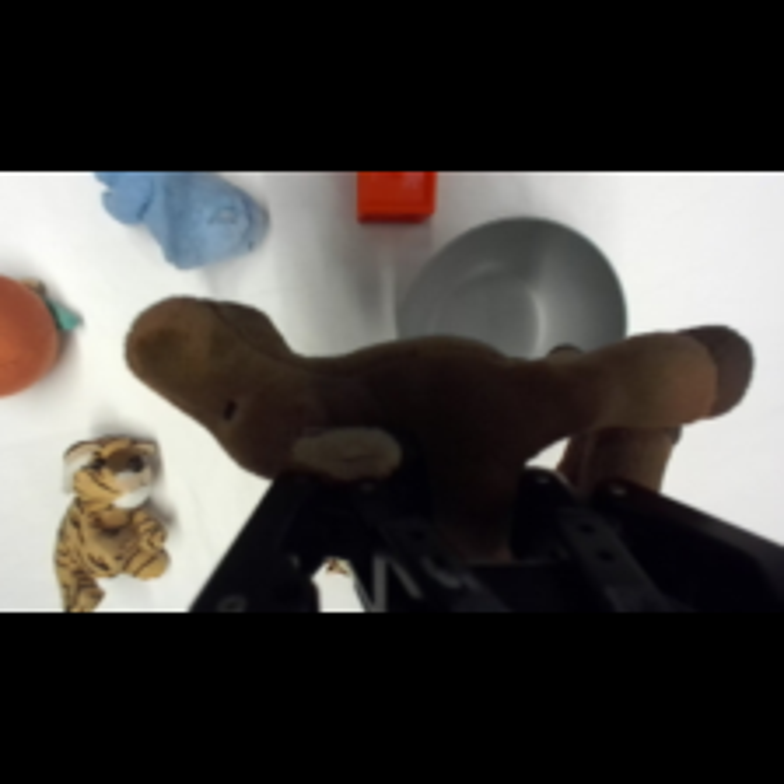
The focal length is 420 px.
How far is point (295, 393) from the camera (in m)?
0.127
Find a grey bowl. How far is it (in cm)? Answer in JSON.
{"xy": [523, 288], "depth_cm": 36.4}
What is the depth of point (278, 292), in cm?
36.0
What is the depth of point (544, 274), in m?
0.355
